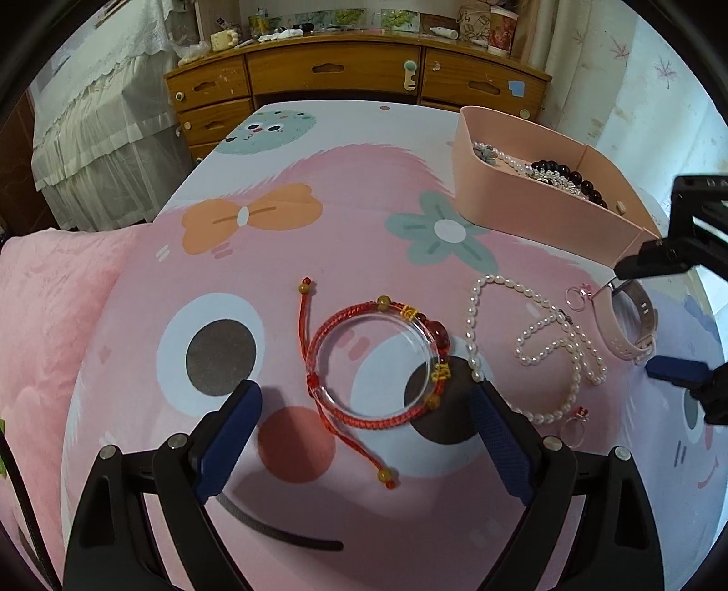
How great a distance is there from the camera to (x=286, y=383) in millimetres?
120

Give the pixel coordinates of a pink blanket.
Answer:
(46, 318)

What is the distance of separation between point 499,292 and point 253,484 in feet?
0.516

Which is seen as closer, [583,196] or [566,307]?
[566,307]

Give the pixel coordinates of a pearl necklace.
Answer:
(542, 346)

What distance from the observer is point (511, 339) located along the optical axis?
0.130 m

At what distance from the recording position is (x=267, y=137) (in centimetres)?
23.8

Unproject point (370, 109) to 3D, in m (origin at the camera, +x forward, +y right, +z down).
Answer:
(0.273, 0.009, -0.238)

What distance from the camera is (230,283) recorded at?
147 millimetres

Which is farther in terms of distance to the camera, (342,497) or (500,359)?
(500,359)

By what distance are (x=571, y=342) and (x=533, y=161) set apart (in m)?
0.200

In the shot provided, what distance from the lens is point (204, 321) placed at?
135mm

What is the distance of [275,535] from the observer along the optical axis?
3.35 inches

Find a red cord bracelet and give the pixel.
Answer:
[378,364]

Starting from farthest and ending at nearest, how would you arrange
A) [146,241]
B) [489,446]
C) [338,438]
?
[146,241] → [338,438] → [489,446]

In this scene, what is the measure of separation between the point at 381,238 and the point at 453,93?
68.7cm

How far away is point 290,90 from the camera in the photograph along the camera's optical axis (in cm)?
60.5

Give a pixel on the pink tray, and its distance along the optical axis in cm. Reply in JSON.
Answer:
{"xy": [537, 200], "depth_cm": 13.8}

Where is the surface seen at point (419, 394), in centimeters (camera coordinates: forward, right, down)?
(11.6, 2.5, 3.7)

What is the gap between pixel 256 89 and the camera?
1.974 feet

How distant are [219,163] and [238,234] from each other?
4.59 inches
